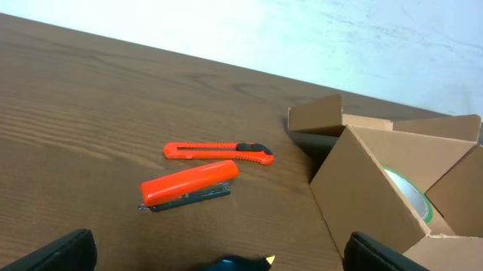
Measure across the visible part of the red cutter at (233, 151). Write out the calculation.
Actual size ≈ 14.6 cm
Edges: (164, 147), (273, 154)
Apparent size = √((273 − 164)² + (154 − 147)²) = 109 px
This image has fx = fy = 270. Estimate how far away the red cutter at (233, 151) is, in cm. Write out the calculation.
Depth = focal length × actual size / apparent size = 270 × 14.6 / 109 = 36.2 cm
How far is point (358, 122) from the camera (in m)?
0.443
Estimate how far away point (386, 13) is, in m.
0.521
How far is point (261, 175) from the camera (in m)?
0.349
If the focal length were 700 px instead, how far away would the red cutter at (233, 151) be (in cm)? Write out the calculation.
Depth = focal length × actual size / apparent size = 700 × 14.6 / 109 = 93.8 cm
